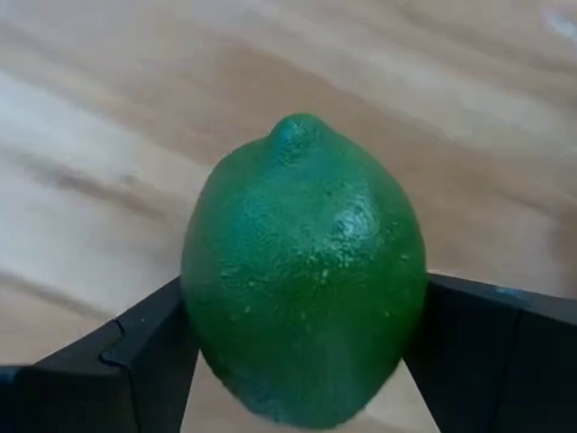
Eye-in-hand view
I need to know if the spot at pixel x=319, y=414 is closer than 4 centimetres to the camera.
a. Yes
b. No
Answer:
b
Of the green lime seen at x=303, y=267 and the spot at pixel x=117, y=213, is the latter farther from the camera?
a. Yes
b. No
Answer:
a
I want to know how far the spot at pixel x=261, y=166 is from the camera.
a. 4 centimetres
b. 8 centimetres
Answer:
b
Hey, which is nearer the camera, the spot at pixel x=93, y=31 or the spot at pixel x=287, y=247?
a. the spot at pixel x=93, y=31
b. the spot at pixel x=287, y=247
Answer:
b
